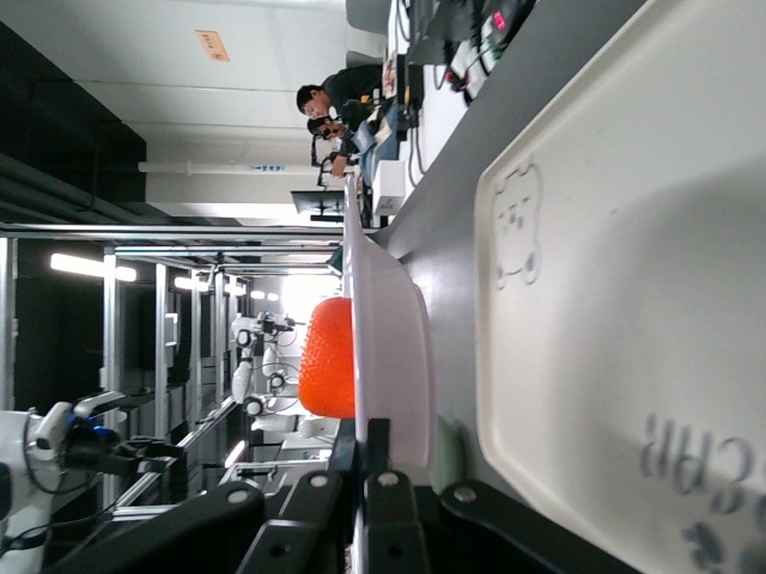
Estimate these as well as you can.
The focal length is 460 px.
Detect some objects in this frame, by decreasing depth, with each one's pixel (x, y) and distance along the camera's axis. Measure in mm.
- white box: [388, 196]; 1162 mm
- white tray: [620, 238]; 234 mm
- orange fruit: [326, 386]; 215 mm

